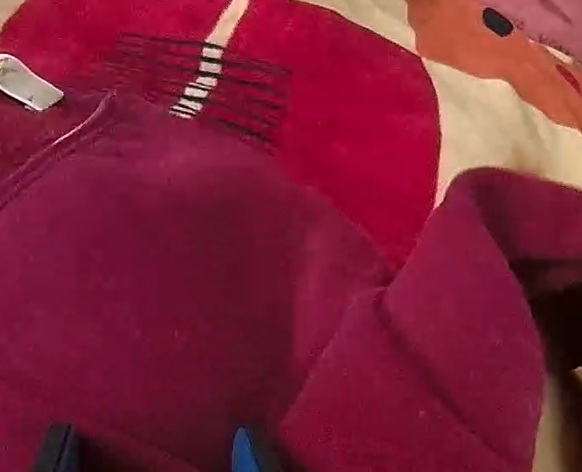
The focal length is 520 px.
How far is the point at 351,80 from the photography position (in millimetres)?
286

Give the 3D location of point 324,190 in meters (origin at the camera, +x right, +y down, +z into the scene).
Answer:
(0.016, -0.021, 0.242)

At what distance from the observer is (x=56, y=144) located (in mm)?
148

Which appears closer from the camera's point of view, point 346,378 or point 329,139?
point 346,378

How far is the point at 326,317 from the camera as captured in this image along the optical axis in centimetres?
14.4

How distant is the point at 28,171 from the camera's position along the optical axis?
0.140m

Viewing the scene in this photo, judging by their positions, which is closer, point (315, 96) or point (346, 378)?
point (346, 378)

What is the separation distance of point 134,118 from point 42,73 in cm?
12.8

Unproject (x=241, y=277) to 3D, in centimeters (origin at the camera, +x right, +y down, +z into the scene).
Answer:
(-1.4, 1.1, 14.3)

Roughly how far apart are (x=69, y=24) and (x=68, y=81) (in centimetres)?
6.0

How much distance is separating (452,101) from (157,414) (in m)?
0.252

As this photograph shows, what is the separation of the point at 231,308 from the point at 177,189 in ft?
0.129

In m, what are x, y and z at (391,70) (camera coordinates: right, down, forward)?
(0.064, -0.098, 0.300)

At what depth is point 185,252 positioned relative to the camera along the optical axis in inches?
5.50

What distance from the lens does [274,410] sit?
129 millimetres

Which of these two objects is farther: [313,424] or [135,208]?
[135,208]

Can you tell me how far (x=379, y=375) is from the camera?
10.6 centimetres

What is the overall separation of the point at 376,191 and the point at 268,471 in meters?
0.171

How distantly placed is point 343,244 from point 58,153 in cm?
9.1

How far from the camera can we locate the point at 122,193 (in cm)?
14.4

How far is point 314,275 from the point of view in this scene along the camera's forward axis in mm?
151

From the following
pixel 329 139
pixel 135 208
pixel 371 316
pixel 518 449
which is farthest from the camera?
pixel 329 139

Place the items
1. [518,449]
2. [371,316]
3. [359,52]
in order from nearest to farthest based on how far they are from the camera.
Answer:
[518,449] < [371,316] < [359,52]
